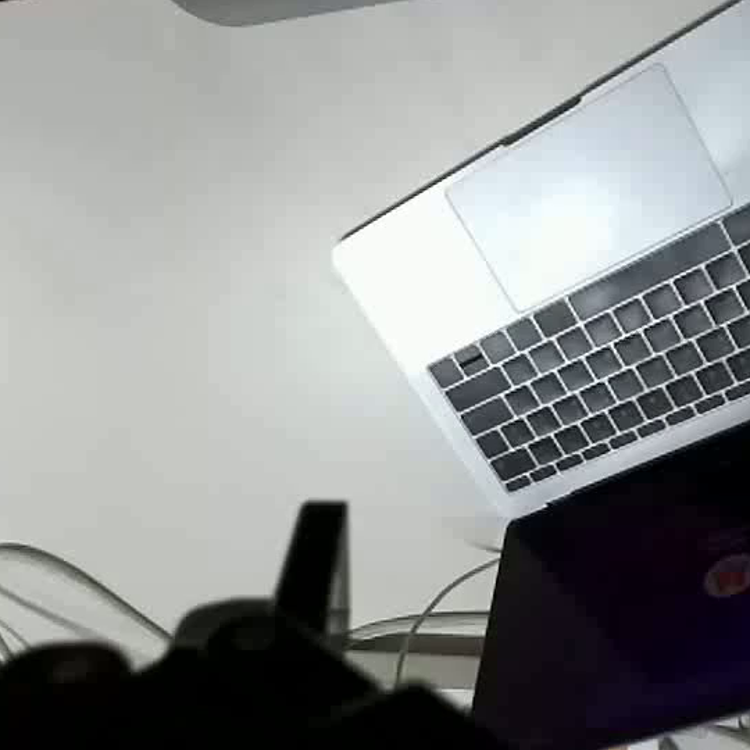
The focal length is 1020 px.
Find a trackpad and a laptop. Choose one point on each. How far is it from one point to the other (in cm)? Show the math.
Trackpad: at (606, 182), depth ~ 55.6 cm
Laptop: at (674, 263), depth ~ 56.8 cm
Offset across the image ~ 5.8 cm
Depth offset = 56.8 - 55.6 = 1.2 cm
Distance = sqrt(offset across the image**2 + depth offset**2) = sqrt(5.8**2 + 1.2**2) = 5.9 cm
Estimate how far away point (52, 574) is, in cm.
82.0
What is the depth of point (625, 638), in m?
0.522
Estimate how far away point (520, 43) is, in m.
0.533
